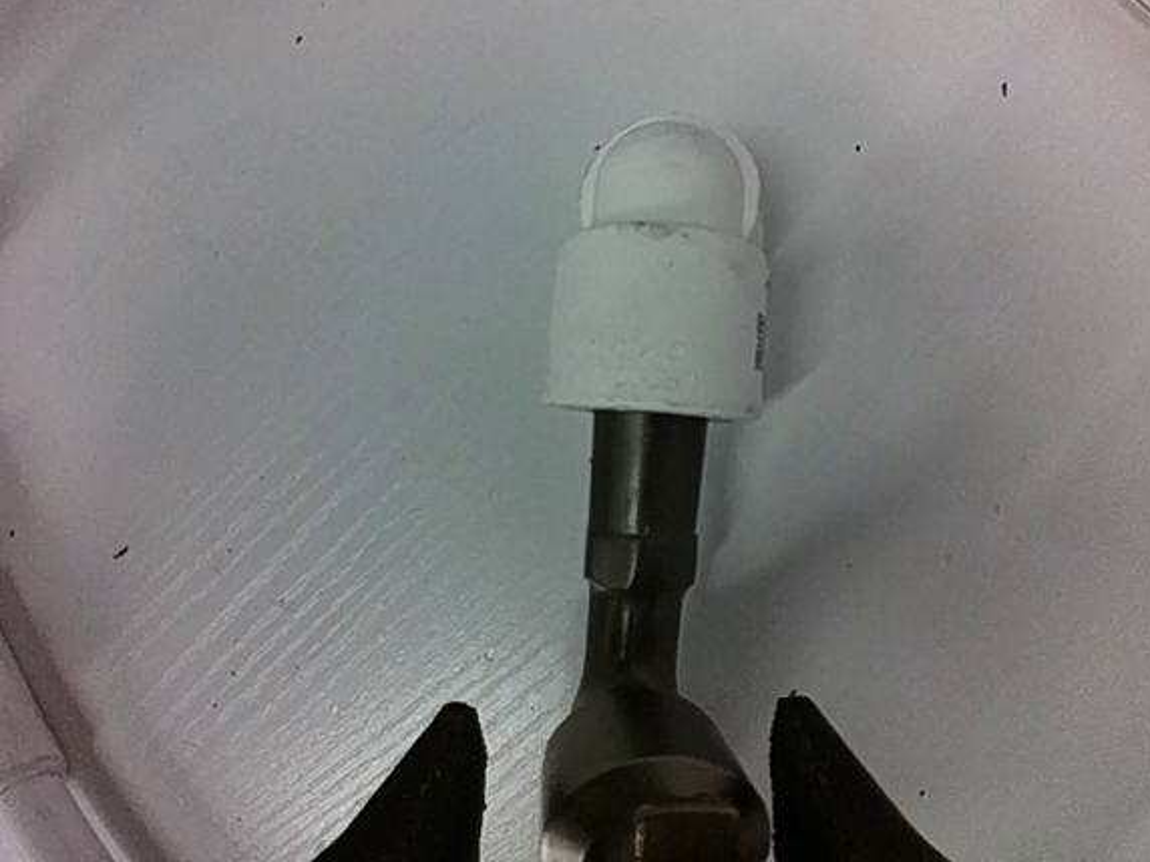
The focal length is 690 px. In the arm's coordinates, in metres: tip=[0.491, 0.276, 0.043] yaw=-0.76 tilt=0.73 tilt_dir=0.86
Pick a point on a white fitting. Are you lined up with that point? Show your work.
White fitting: at (664, 270)
Going straight down, the gripper lands at: (643, 727)
Error right in the picture ≈ 0.003 m
Error up in the picture ≈ 0.071 m
Picture right, in the arm's axes = (cos(yaw), sin(yaw)) = (cos(-0.76), sin(-0.76)) = (0.725, -0.689)
Picture up, in the arm's axes = (-sin(yaw), cos(yaw)) = (0.689, 0.725)
Move = error right * picture right + error up * picture up = 0.003 * (0.725, -0.689) + 0.071 * (0.689, 0.725) = (0.051, 0.049) m
Target = tip + move = (0.491, 0.276) + (0.051, 0.049) = (0.542, 0.325) m
Length of the move = sqrt(0.051^2 + 0.049^2) = 0.071 m
Lined up (within 0.02 m)? 0.071 >= 0.02, so no
